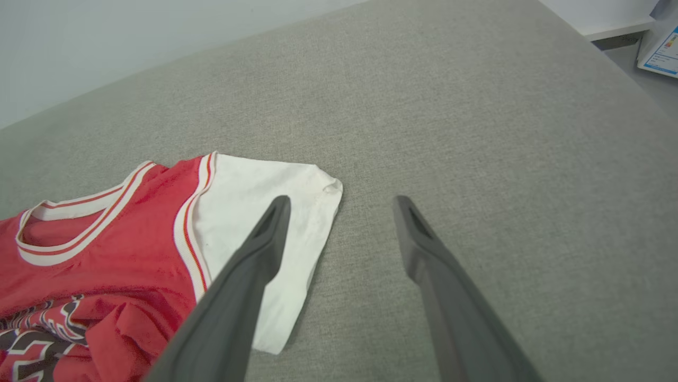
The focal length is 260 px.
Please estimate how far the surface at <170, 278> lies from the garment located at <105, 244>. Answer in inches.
3.2 inches
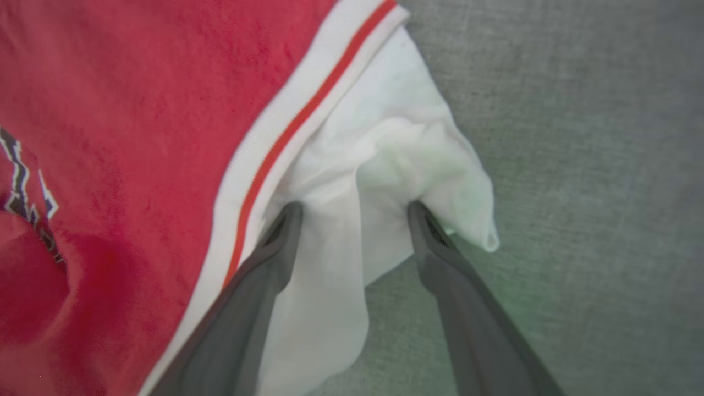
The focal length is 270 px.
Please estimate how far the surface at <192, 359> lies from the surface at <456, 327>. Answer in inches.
2.4 inches
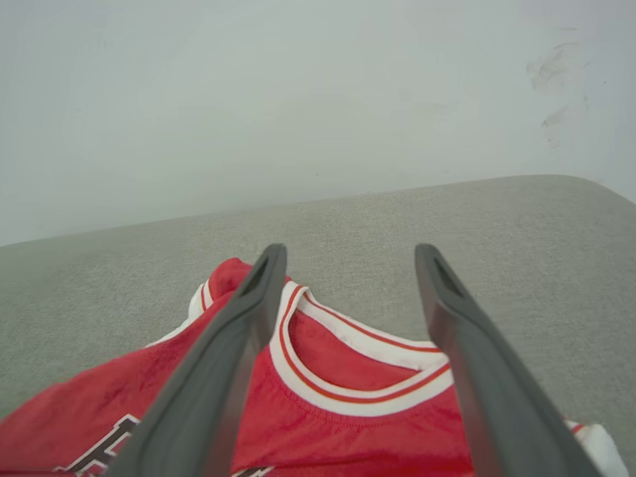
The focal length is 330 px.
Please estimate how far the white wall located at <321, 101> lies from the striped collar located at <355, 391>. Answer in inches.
19.4 inches
